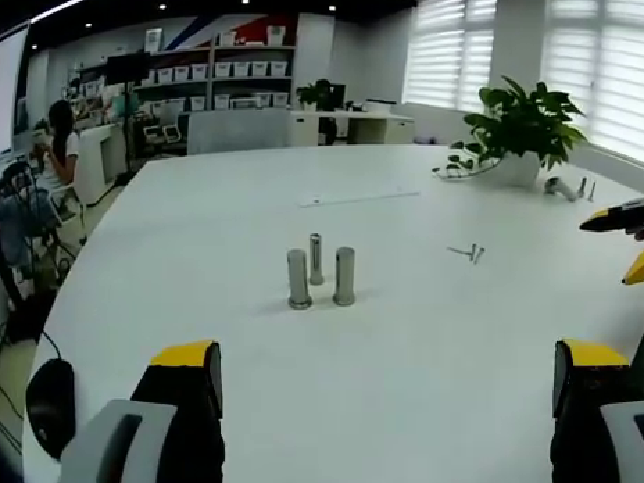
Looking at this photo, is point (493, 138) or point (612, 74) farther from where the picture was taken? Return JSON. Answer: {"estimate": "point (612, 74)"}
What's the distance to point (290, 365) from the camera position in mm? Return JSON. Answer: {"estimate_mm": 248}
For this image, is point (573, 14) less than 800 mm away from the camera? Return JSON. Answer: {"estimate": false}
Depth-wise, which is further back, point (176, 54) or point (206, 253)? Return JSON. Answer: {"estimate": "point (176, 54)"}
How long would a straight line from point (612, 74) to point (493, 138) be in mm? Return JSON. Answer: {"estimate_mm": 1935}
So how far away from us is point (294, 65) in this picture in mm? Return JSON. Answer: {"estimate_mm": 4533}
